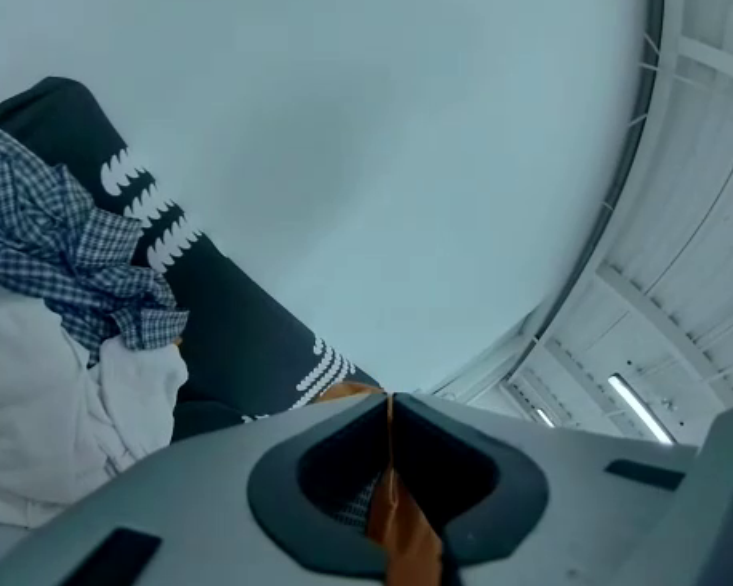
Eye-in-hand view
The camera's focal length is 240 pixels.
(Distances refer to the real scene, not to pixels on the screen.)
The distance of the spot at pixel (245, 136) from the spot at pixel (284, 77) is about 11.0 cm.
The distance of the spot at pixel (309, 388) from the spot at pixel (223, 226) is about 53.0 cm.
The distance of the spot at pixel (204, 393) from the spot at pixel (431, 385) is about 165.2 cm.
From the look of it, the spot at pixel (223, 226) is 40.3 cm from the camera.
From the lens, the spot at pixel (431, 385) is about 179.5 cm away.
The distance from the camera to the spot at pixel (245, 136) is 32.3 cm.
